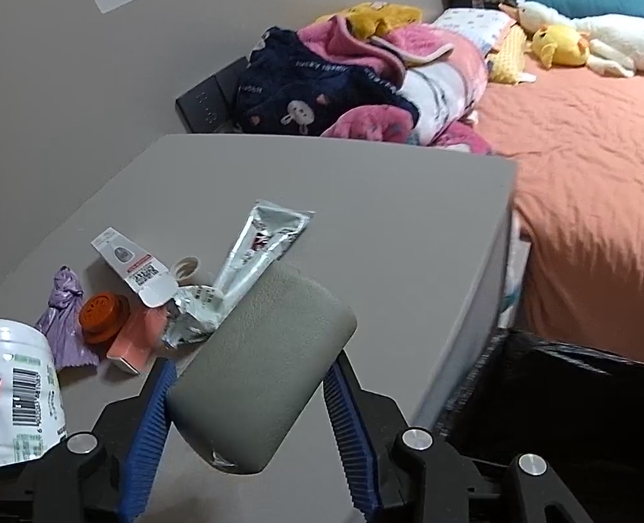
- What is the direct line distance between the surface at (498,216) and the surface at (334,249)? I need it in centimetres. A rough figure will do.
- Roughly 12 cm in a straight line.
- Check whether the distance from the camera to the surface at (69,235) is below 79 cm.
- yes
- I want to know how far the surface at (155,247) is from the surface at (138,237). I need it in centimetres. A rough figure will do.
- Roughly 4 cm.
- Looking at this photo, what's the depth of the surface at (155,247)? I need it in centimetres. A rough figure will do.
- Maybe 36 cm.
